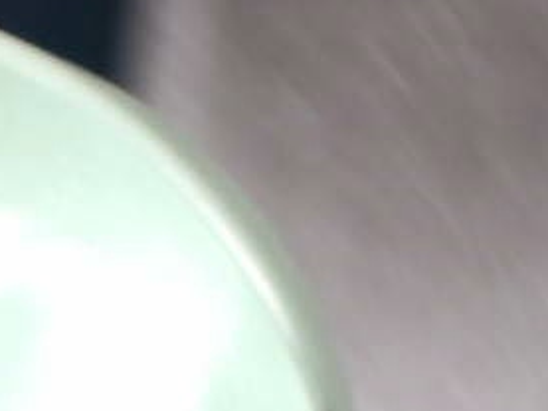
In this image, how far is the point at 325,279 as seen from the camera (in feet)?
0.841

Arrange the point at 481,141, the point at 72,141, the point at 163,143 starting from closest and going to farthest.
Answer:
the point at 163,143, the point at 72,141, the point at 481,141

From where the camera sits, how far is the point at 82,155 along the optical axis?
138 mm

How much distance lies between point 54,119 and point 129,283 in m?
0.030

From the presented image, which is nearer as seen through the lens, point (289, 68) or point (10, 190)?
point (10, 190)

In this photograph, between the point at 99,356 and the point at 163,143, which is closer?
the point at 163,143

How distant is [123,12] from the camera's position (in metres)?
0.266

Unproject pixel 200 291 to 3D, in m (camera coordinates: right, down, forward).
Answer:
(-0.012, 0.014, 0.144)

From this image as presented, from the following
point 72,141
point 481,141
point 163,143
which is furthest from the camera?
point 481,141

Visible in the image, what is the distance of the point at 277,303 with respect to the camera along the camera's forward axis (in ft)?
0.325

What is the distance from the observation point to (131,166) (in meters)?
0.137

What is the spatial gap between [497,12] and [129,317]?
14.0 centimetres

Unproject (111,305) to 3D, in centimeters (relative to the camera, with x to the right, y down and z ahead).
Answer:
(-2.7, 1.7, 15.1)

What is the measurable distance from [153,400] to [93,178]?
0.130 ft

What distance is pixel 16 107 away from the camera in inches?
5.30

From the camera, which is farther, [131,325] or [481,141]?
[481,141]

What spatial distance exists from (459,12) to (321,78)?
4.2 centimetres

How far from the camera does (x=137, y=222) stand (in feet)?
0.469

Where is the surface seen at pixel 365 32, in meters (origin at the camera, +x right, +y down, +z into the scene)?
(0.025, -0.048, 0.248)

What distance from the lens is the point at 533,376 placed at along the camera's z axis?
0.242 m

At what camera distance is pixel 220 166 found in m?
0.262

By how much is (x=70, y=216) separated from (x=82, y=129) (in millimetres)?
18

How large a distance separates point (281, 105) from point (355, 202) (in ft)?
0.113
